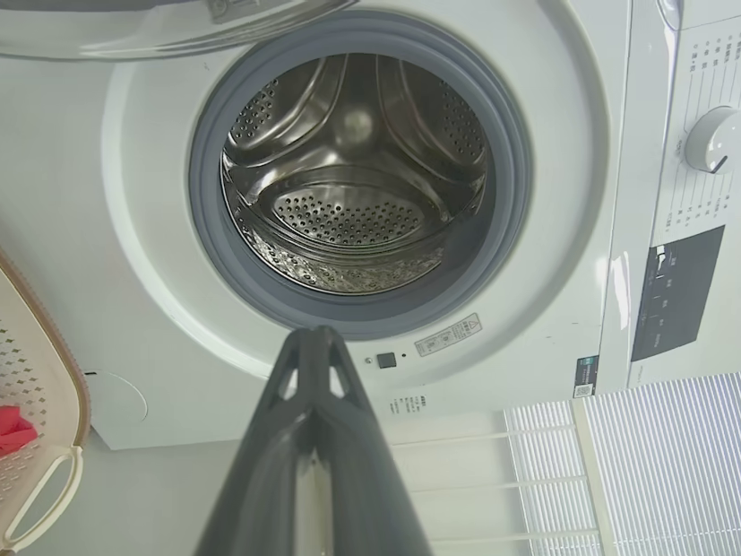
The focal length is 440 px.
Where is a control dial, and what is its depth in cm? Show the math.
Pixel: (719, 140)
Opposite edges: (708, 172), (730, 106)
Apparent size = sqrt((730 - 708)**2 + (172 - 106)**2) = 70 px
Actual size ~ 5.7 cm
Depth = focal length * actual size / apparent size = 440 * 5.7 / 70 = 35.8 cm
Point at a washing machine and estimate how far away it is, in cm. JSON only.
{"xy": [376, 173], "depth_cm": 70.9}
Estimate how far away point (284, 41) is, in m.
0.38
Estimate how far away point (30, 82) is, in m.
0.39
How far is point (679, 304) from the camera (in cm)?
48.2
